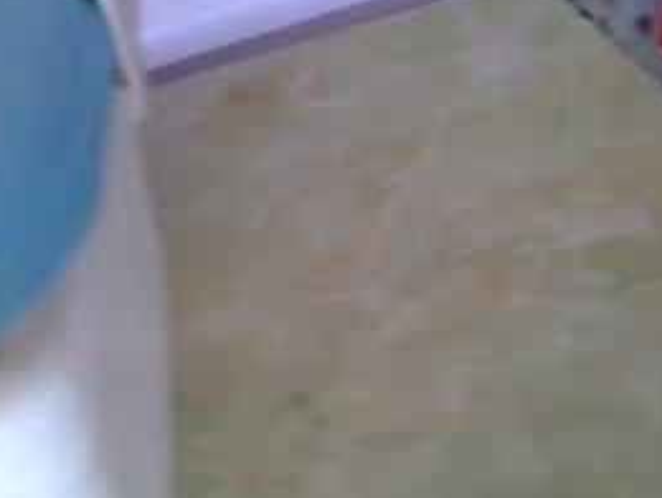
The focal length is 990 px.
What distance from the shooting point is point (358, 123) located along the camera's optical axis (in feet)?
1.444

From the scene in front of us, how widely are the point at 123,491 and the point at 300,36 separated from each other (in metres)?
0.340

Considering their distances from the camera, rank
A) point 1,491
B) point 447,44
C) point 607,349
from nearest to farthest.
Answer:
point 1,491, point 607,349, point 447,44

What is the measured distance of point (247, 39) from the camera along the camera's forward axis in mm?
515

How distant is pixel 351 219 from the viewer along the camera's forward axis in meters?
0.391

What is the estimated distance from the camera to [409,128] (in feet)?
1.417

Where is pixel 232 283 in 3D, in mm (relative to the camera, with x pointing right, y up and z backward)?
(-38, -13, -374)

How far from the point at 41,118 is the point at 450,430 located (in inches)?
7.98

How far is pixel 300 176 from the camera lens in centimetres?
41.7

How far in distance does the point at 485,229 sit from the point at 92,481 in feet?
0.726

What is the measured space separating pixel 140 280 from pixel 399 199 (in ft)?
0.426

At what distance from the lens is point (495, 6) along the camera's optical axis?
1.633 ft

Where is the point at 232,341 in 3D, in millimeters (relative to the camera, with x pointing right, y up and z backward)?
(-36, -33, -350)

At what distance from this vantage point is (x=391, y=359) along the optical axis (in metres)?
0.335

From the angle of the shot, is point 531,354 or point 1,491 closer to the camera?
point 1,491

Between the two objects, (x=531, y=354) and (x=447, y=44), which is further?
(x=447, y=44)

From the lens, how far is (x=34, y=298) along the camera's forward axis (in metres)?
0.133

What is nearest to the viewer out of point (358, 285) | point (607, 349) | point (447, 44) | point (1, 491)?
point (1, 491)

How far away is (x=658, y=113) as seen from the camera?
41.8cm

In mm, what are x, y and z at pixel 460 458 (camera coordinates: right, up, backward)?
(39, -64, -302)

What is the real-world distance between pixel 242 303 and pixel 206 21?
196 mm

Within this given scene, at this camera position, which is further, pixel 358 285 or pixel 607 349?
pixel 358 285

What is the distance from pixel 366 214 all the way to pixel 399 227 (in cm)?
1.5
